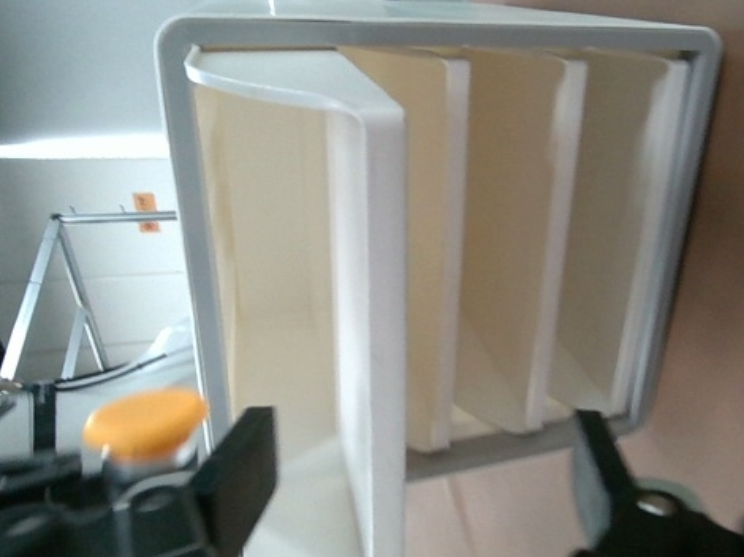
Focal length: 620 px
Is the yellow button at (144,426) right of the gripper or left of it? left
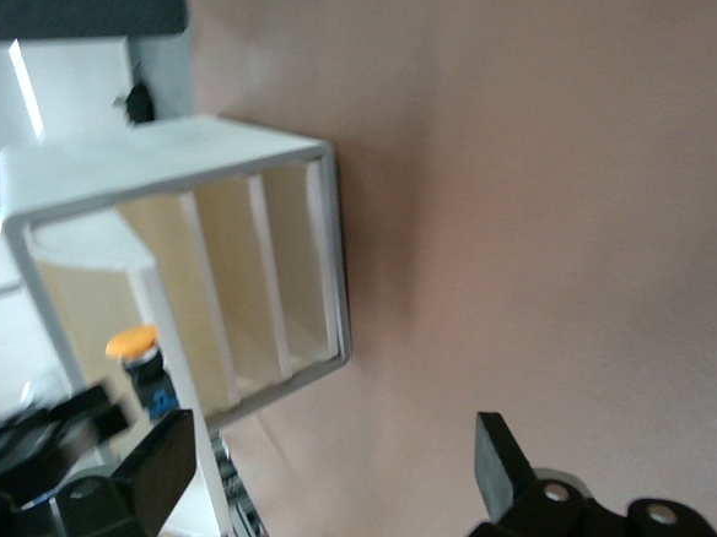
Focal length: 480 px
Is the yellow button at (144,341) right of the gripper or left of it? left
